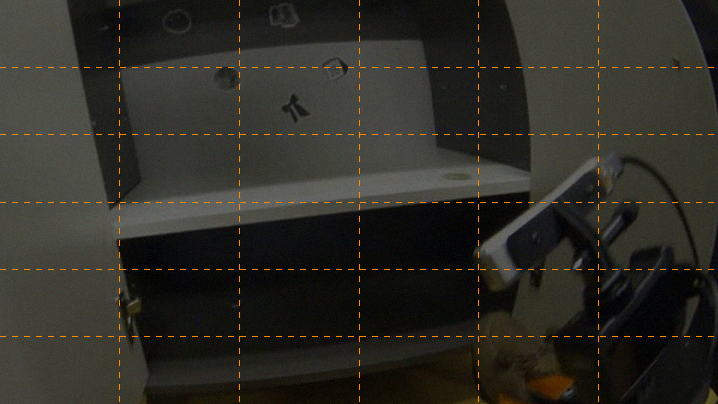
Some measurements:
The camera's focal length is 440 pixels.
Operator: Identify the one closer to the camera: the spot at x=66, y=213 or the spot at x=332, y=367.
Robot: spot at x=66, y=213
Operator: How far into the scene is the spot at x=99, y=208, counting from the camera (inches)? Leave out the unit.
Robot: 12.7
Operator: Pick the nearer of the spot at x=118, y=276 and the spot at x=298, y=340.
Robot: spot at x=118, y=276
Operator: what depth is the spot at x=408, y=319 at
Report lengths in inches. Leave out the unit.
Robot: 21.2
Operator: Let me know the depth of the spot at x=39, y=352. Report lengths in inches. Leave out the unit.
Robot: 6.7
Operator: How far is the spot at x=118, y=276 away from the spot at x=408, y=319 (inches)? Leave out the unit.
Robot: 14.3
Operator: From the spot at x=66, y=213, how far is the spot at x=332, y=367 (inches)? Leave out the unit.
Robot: 12.7
